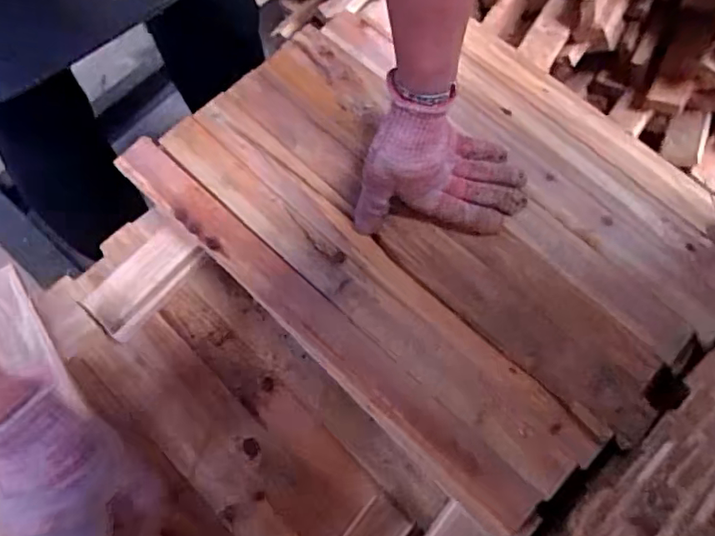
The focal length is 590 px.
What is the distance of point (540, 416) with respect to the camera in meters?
0.490

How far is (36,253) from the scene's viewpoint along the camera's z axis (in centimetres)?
91.6

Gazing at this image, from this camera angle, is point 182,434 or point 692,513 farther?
point 182,434

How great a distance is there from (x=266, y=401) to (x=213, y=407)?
0.050 m

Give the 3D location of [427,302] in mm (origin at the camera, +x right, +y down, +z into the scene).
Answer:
(63, 31, 528)

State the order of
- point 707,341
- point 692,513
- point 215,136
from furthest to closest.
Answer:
point 215,136 → point 707,341 → point 692,513

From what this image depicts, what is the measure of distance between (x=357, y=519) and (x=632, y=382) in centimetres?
26.8

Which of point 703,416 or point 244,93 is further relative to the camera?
point 244,93

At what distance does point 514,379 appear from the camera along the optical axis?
501 millimetres

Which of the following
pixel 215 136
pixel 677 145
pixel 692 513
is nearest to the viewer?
pixel 692 513

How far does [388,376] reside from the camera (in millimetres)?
509

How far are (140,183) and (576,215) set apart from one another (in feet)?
1.349

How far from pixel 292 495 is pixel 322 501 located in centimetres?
2.8

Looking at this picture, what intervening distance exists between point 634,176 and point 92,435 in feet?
1.651

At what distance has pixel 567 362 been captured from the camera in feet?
1.658

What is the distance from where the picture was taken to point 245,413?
1.844ft

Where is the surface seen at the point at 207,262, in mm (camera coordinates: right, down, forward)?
(-155, -6, 607)

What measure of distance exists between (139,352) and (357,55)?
1.216 feet

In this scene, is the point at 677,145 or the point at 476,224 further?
the point at 677,145

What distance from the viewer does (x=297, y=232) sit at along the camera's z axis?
0.549 meters

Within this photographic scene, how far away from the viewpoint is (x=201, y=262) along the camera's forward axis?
1.974 feet

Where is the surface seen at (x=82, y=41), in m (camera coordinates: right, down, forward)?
(-0.268, -0.222, 0.574)

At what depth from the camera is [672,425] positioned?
0.464 m
